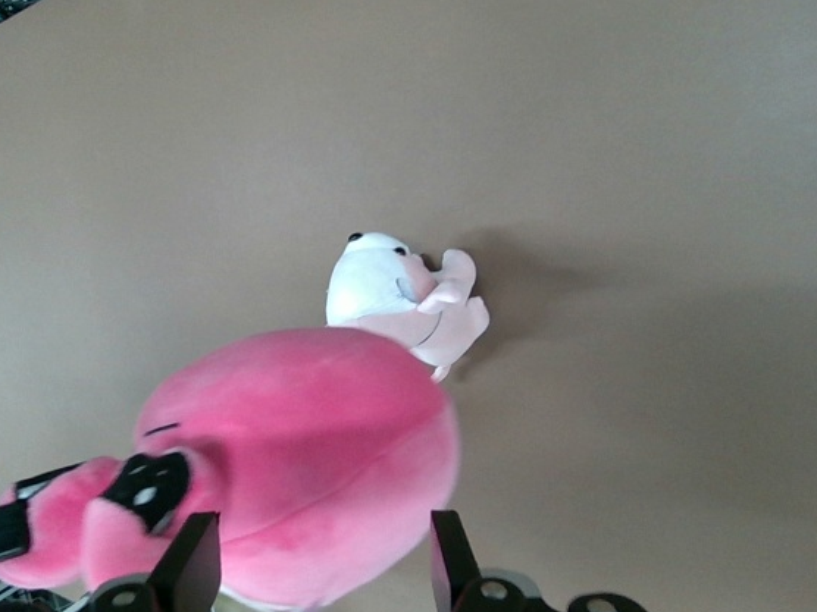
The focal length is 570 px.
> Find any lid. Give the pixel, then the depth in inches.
I can't find the lid in this picture.
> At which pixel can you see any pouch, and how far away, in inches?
The camera can't see the pouch from here.
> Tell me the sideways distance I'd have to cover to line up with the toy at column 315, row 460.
left by 0.3 inches
